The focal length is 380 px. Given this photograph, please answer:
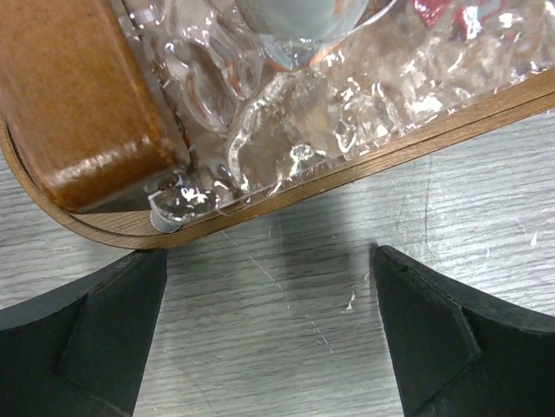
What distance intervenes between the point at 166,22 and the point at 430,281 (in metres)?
0.12

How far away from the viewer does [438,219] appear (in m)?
0.15

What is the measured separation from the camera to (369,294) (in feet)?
0.50

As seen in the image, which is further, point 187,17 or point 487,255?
point 487,255

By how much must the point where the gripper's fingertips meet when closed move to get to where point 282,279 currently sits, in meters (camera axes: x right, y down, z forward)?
(0.006, 0.010, 0.004)

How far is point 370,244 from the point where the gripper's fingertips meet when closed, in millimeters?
42

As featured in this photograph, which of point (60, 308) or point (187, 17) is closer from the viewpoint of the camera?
point (60, 308)

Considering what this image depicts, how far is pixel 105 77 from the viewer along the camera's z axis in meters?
0.09

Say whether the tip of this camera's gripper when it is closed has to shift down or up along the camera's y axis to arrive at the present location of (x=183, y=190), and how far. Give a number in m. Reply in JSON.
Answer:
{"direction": "up", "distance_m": 0.025}

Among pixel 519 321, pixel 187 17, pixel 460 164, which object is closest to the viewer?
pixel 519 321

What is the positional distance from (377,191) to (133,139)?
9.8cm

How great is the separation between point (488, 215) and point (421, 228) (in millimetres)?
28

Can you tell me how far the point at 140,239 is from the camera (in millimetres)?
146

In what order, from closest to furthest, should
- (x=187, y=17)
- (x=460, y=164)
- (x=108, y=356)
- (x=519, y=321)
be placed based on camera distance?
(x=519, y=321) < (x=108, y=356) < (x=187, y=17) < (x=460, y=164)

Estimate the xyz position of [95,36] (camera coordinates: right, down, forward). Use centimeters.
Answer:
(-4.4, -4.2, 9.1)

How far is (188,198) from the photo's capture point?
131mm

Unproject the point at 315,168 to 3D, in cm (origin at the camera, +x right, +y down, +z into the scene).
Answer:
(1.4, -1.5, 14.0)

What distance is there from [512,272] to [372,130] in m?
0.08

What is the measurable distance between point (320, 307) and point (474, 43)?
0.12 metres

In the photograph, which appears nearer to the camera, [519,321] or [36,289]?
[519,321]

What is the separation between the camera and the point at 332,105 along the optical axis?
138 mm

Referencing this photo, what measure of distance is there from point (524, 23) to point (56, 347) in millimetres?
176

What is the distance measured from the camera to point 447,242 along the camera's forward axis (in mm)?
153

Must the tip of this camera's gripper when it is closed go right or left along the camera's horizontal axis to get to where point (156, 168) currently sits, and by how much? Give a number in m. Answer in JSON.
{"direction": "left", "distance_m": 0.027}

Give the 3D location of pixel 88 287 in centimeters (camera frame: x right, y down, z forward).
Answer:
(-5.0, 2.1, 9.8)

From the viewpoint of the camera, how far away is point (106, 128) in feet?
0.30

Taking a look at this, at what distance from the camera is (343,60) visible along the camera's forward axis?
0.445 feet
